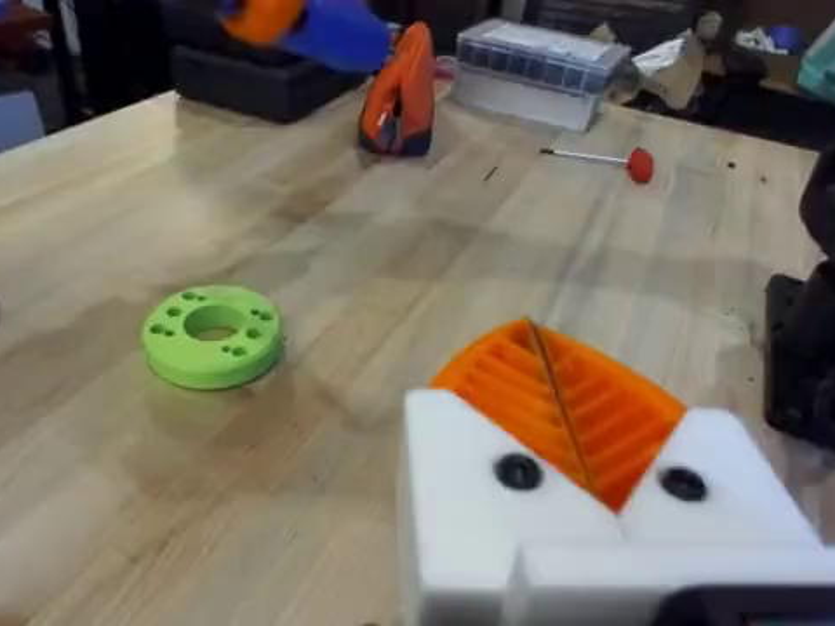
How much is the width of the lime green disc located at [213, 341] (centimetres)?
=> ~8.6 centimetres
